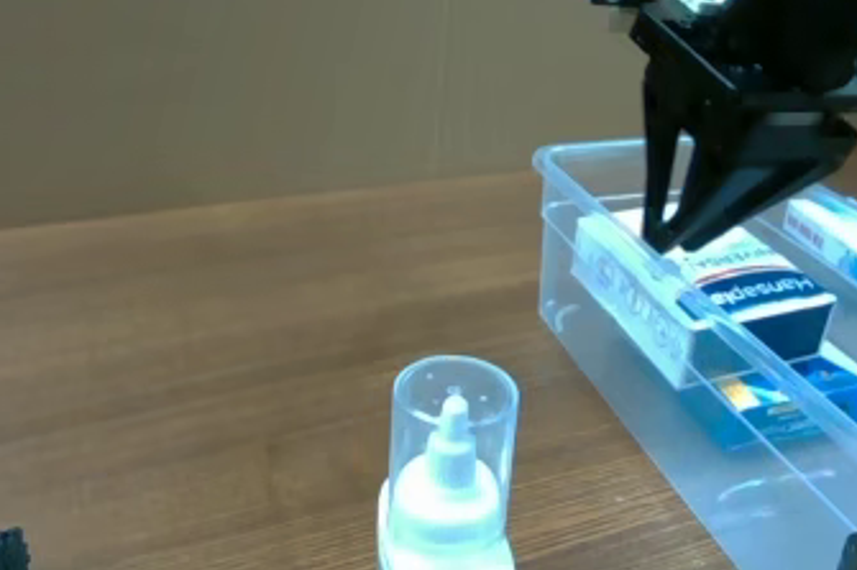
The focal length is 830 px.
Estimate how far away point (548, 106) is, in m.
0.672
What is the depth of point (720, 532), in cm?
33.9
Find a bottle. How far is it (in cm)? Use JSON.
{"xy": [443, 497], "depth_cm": 18.6}
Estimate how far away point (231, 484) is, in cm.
36.2
